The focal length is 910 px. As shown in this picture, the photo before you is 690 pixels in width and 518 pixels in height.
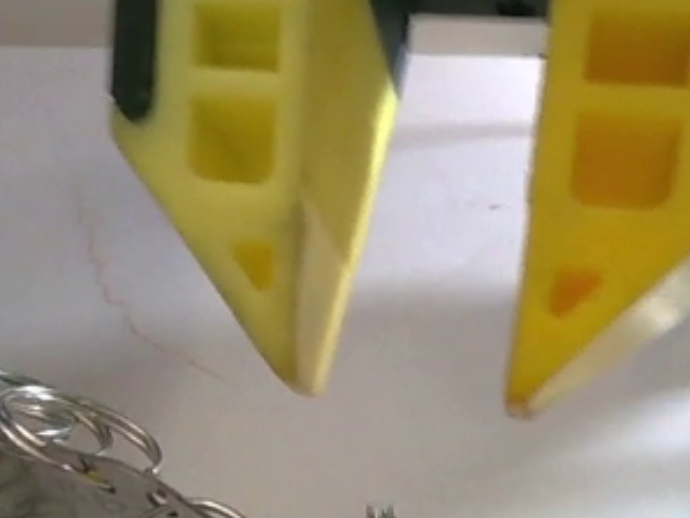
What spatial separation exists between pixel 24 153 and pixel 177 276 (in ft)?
0.53

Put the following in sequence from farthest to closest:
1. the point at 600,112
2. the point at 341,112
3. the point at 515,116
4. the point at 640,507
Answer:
the point at 515,116 > the point at 640,507 > the point at 341,112 > the point at 600,112

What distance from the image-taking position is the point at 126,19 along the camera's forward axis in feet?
0.35

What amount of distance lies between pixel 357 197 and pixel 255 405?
245 mm

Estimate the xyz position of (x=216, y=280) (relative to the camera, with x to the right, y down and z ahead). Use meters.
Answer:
(-0.015, 0.003, 0.107)

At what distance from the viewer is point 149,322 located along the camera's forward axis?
406mm

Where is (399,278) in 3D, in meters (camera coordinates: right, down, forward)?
(0.025, 0.009, 0.423)

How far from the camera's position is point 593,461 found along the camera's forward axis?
0.33 metres

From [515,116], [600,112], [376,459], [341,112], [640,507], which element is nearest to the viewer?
[600,112]

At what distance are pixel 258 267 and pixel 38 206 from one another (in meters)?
0.41

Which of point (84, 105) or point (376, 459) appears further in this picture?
point (84, 105)

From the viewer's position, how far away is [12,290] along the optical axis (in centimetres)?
42.9

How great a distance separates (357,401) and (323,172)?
26.0 cm

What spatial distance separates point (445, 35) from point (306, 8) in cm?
57.1

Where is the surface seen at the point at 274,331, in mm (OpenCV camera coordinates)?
(-8, 8, 105)

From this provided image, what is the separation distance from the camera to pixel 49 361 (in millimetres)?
389

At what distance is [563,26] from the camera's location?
95mm

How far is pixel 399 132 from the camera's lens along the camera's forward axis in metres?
0.53

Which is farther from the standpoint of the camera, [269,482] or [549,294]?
[269,482]

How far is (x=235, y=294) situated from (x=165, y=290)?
0.33 metres

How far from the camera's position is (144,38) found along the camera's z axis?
0.353 feet

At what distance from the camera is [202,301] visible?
1.366 feet
